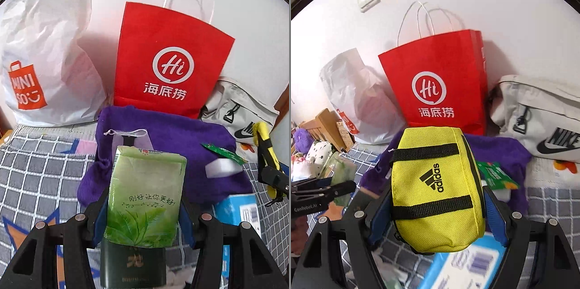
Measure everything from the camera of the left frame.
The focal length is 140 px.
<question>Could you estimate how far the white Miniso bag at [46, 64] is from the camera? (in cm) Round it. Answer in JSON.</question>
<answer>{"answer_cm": 15}</answer>
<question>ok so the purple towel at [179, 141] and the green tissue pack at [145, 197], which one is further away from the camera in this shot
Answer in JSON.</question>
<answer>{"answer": "purple towel"}</answer>
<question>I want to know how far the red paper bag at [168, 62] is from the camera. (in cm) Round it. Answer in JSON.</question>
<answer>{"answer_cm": 24}</answer>
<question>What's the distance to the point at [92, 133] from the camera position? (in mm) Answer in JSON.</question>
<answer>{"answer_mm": 296}</answer>
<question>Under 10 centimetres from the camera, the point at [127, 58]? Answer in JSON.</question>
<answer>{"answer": false}</answer>
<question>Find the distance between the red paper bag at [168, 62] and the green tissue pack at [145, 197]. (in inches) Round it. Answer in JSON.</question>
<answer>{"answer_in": 10}</answer>
